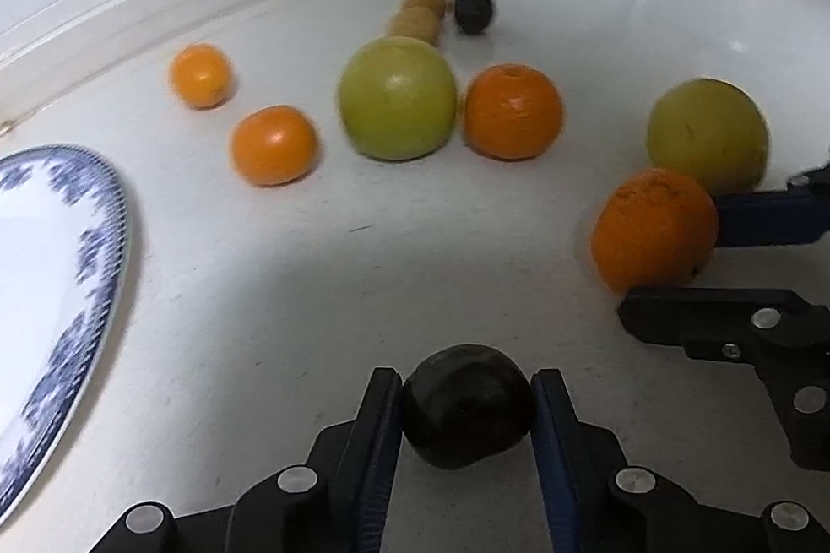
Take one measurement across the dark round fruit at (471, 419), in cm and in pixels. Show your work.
True span ≈ 2.7 cm
Edge pixels: (443, 349), (487, 458)
Span in the image = √((487 − 443)² + (458 − 349)²) = 118 px
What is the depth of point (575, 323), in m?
0.155
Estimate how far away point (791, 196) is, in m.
0.136
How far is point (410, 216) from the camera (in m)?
0.185
